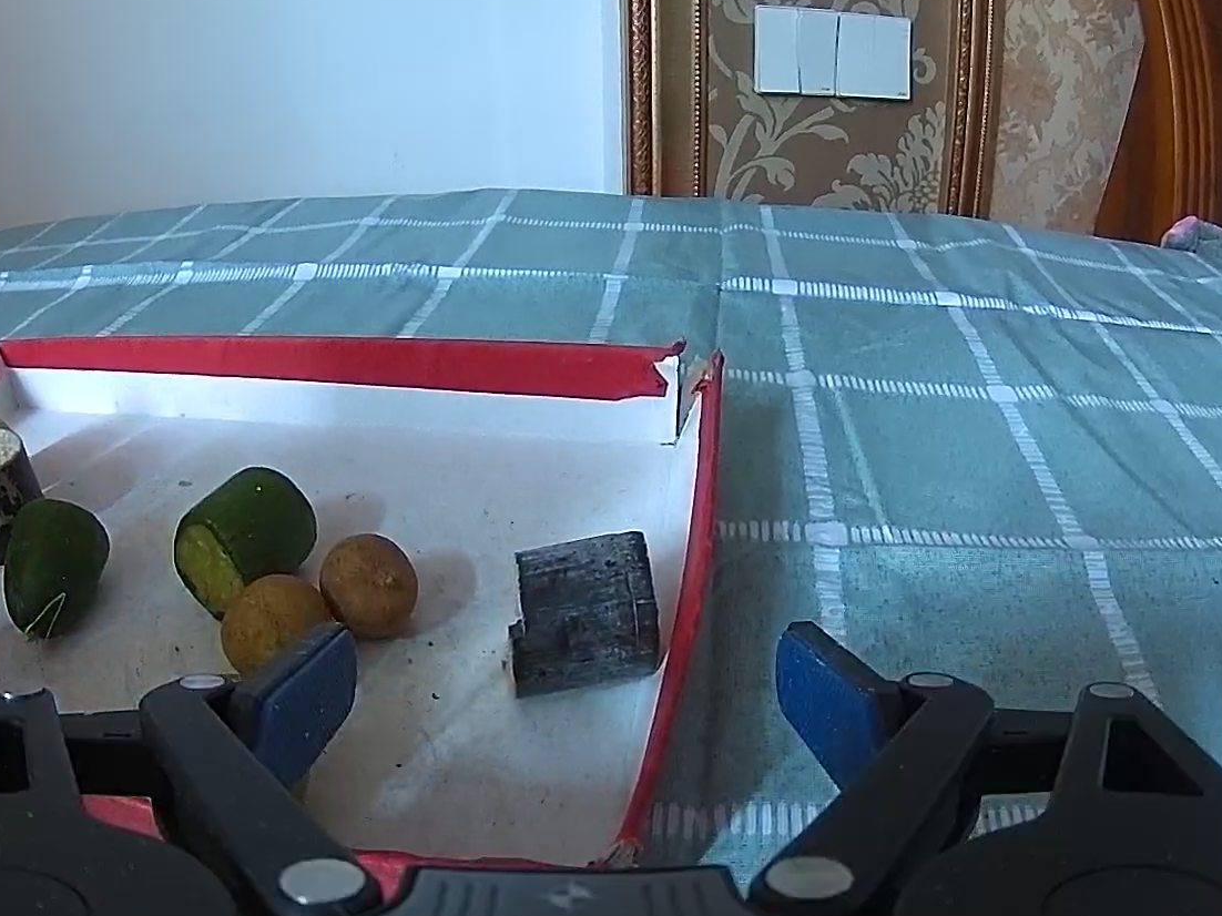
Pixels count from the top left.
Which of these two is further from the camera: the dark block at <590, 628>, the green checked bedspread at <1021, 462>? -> The green checked bedspread
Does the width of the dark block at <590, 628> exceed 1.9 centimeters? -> Yes
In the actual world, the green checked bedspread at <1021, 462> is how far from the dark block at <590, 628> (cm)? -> 19.0 centimeters
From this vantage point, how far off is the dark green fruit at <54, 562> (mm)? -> 196 millimeters
